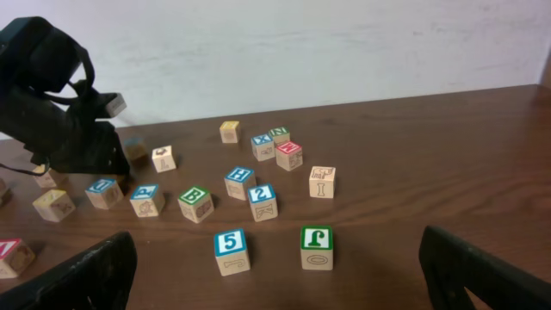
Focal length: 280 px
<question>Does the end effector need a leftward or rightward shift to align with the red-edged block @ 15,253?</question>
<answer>Left.</answer>
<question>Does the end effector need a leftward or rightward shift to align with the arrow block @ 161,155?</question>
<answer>Left.</answer>
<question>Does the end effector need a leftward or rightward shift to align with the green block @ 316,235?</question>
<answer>Right.</answer>
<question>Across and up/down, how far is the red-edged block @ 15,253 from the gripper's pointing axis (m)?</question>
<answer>0.282 meters to the left; 0.154 meters down.</answer>
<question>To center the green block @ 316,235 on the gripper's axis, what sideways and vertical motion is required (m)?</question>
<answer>0.041 meters to the right; 0.114 meters down.</answer>
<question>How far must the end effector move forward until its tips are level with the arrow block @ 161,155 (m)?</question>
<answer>About 0.328 meters.</answer>
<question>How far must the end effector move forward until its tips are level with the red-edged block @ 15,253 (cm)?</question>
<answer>About 15.7 centimeters.</answer>
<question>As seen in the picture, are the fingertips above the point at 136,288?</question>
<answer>Yes.</answer>
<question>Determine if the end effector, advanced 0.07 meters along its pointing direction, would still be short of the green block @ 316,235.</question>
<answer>Yes.</answer>
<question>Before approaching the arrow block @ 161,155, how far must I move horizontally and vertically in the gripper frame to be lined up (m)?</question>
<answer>0.179 meters to the left; 0.115 meters down.</answer>
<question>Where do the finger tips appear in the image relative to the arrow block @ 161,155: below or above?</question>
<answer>Below.</answer>
